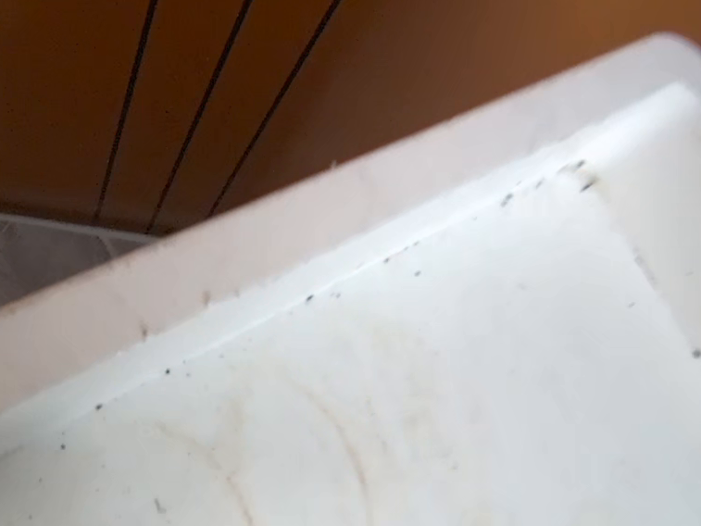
the point at [596, 187] farther than the point at [312, 273] by (inches): 3.0
closest between the point at [67, 286] and the point at [534, 354]: point at [67, 286]
closest to lens, the point at [32, 338] or the point at [253, 63]: point at [32, 338]
the point at [68, 384] → the point at [32, 338] length (inches): 0.4
the point at [68, 384] camera depth (inches): 3.9
3D dist the point at [253, 63] to the point at [67, 286] (inches): 8.4
the point at [312, 273] to the point at [596, 187] dist (inches): 4.4
